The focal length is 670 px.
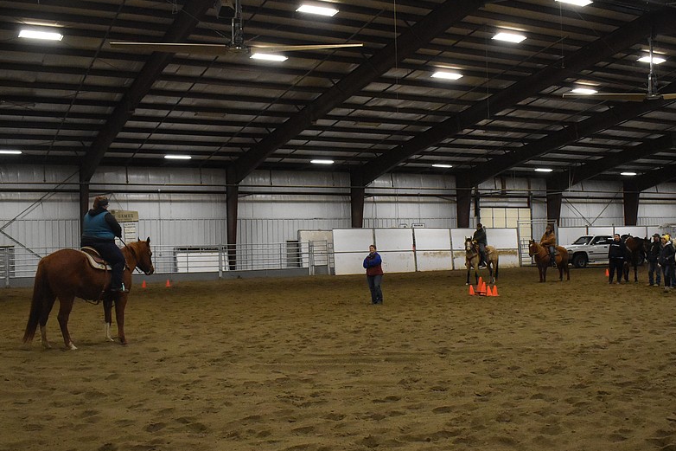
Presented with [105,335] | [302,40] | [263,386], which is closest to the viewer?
[263,386]

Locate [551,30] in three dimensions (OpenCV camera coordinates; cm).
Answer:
(721, -655, 2247)

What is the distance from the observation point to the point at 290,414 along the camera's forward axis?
5.59m

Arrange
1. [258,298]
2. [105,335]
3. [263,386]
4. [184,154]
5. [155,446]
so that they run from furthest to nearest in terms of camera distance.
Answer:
[184,154] → [258,298] → [105,335] → [263,386] → [155,446]

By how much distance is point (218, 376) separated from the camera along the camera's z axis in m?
7.20

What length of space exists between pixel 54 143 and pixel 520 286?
2041 centimetres

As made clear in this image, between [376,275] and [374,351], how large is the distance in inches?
273

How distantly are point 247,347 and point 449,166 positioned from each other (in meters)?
32.0

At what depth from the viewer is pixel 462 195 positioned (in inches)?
1582

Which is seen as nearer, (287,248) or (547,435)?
(547,435)

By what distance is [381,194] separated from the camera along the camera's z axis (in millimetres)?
38601

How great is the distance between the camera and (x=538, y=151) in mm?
35964

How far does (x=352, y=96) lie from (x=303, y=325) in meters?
15.9

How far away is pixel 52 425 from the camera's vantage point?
5.40 m

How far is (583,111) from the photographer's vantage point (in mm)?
32330

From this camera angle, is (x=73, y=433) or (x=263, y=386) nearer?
(x=73, y=433)

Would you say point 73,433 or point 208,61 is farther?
point 208,61

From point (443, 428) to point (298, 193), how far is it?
104 ft

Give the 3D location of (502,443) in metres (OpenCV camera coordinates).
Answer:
(1.16, 1.53, 4.67)

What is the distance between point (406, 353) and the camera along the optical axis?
838 centimetres

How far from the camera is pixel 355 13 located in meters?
20.4

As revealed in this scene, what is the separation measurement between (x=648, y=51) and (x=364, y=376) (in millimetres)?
21991

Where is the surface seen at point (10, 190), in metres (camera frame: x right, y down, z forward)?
(-14.34, -1.51, 29.73)
